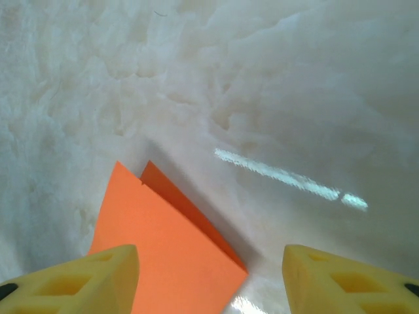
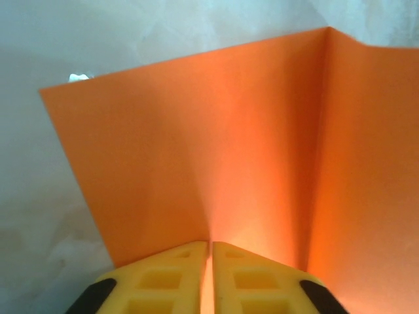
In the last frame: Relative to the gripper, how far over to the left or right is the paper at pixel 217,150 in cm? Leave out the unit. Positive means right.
0.3
